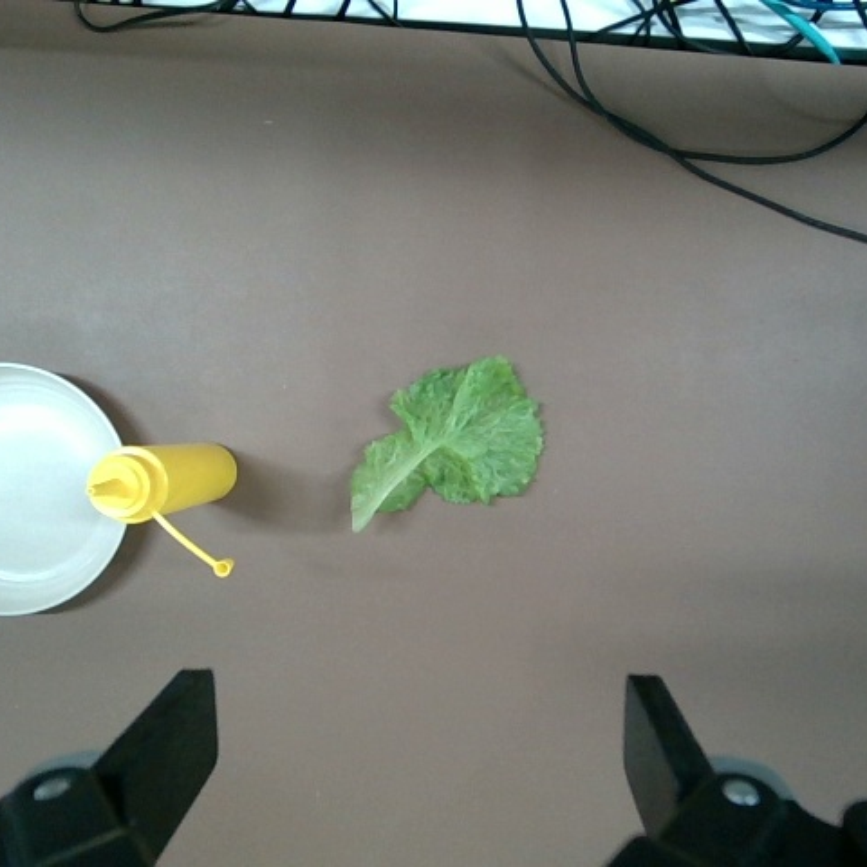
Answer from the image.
Q: The gripper needs to line up with the lettuce leaf at x=470, y=441; what side-to-side move does that take, in centimeters?
A: 1.3 right
Q: 60 cm forward along the gripper axis — would that still leave it short of the yellow squeeze bottle at x=139, y=483? Return a boolean.
A: False
Q: Q: in the gripper's frame, how should the end effector translate to align with the yellow squeeze bottle at x=139, y=483, in centimeters?
A: 18.5 left, 0.3 up
